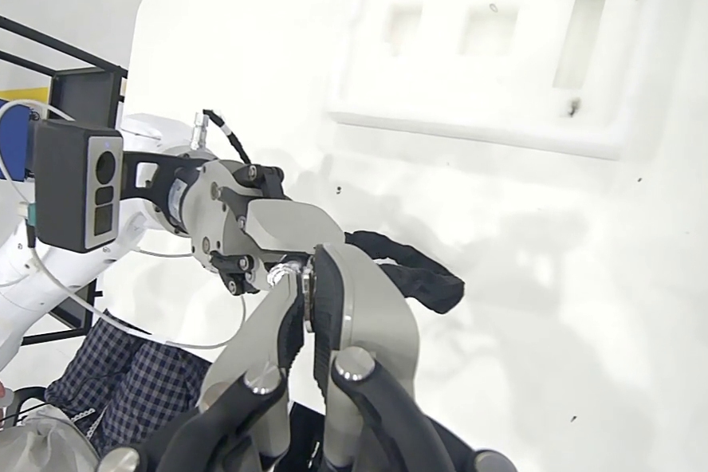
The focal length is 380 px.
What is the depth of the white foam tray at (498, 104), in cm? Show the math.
Physical size ≈ 29.5 cm
Edges: (354, 0), (649, 40)
Size in the image = √((649 − 354)² + (40 − 0)²) = 298 px
Depth = focal length × physical size / size in the image = 380 × 29.5 / 298 = 37.6 cm
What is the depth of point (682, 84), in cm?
31.3
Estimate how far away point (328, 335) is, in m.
0.12
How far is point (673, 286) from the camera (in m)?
0.32
